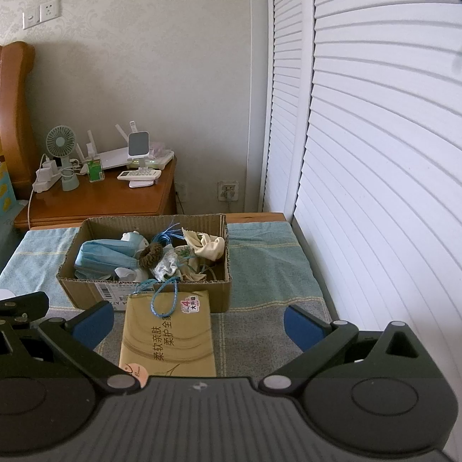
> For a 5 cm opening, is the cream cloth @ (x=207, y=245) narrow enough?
Yes
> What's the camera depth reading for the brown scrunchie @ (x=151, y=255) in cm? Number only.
33.8
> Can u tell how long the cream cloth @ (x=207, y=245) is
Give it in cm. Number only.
5.4
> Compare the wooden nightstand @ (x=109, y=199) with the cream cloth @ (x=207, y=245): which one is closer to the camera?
cream cloth
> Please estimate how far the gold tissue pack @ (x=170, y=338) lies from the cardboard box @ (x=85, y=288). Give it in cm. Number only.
13.7
